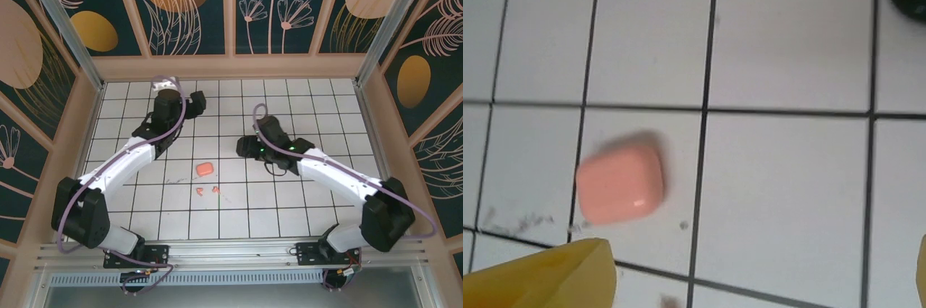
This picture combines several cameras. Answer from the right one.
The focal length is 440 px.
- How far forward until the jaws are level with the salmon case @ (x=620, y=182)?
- About 14.9 centimeters.
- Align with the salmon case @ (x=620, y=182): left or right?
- Left.
